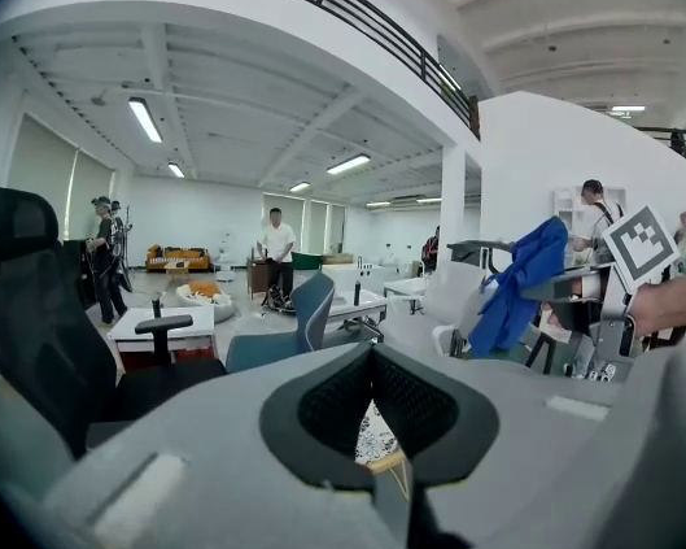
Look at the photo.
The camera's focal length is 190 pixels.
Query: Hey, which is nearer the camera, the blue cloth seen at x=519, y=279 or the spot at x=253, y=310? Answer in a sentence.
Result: The blue cloth seen at x=519, y=279 is nearer the lens.
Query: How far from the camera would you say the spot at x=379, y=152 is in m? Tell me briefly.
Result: Around 3.01 m.
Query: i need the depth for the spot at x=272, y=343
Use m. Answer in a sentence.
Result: It's about 1.05 m away.
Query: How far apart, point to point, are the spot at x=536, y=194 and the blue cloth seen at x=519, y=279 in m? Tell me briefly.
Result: Straight line: 3.23 m.
